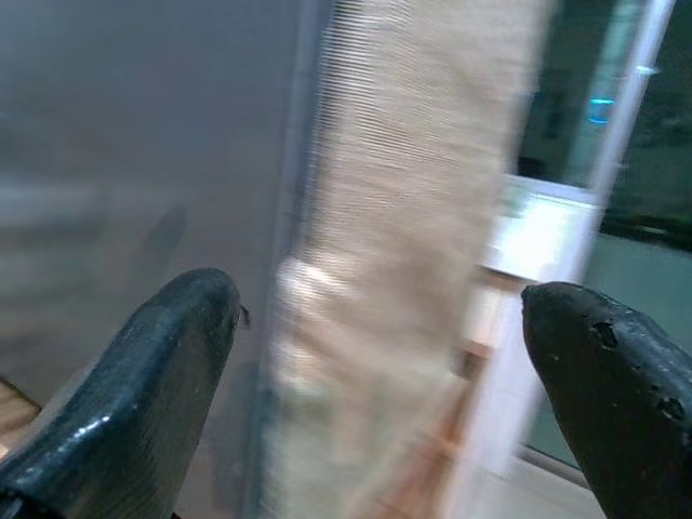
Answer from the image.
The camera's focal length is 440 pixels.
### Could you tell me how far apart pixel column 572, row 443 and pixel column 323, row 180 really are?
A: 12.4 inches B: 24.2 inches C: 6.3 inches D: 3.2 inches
C

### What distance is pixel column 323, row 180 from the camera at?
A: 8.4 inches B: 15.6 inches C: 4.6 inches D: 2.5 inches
A

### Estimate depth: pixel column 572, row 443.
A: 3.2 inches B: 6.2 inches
A

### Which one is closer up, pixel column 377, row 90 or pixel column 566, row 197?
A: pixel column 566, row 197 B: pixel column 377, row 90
B

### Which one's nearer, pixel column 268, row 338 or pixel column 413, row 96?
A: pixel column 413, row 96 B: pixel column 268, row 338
B

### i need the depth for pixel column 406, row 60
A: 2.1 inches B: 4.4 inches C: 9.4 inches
C

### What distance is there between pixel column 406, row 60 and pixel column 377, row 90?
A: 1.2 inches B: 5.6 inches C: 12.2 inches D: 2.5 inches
A

